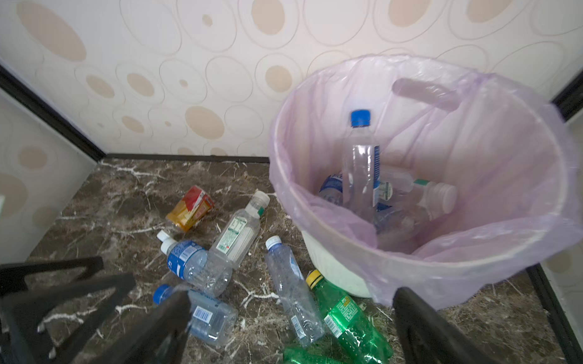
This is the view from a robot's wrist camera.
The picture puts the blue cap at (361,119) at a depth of 32.8 centimeters.
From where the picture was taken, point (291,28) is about 36.9 centimeters away.
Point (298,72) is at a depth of 43.2 centimeters.
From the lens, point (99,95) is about 53.8 centimeters away.
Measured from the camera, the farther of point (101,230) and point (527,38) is point (101,230).
